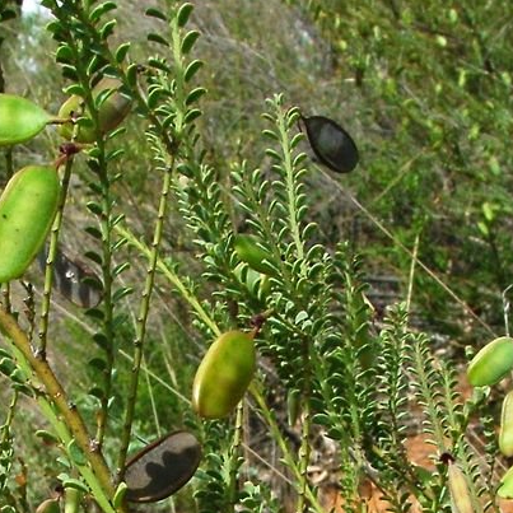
Given pixel (348, 374) and the green seed pod @ (18, 223), return the one closer to the camera. -> green seed pod @ (18, 223)
What depth does the camera see the dark brown seed pod @ (161, 467) at, in millimetres? -> 394
Calculate the distance from the green seed pod @ (18, 223) to the dark brown seed pod @ (161, 467). Give it in millimetres. -> 66
